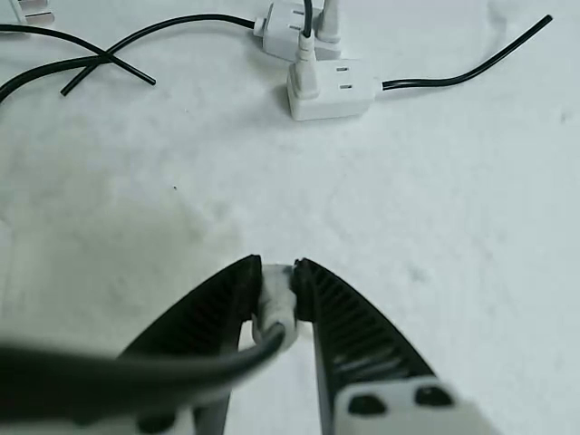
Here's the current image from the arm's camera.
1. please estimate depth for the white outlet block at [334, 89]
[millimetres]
234
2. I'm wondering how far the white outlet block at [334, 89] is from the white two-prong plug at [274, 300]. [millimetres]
152
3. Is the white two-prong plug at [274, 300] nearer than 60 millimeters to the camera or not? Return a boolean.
false
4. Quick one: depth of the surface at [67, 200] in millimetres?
219
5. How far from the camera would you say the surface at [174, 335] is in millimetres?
96
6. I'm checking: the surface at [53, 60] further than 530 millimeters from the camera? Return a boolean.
false
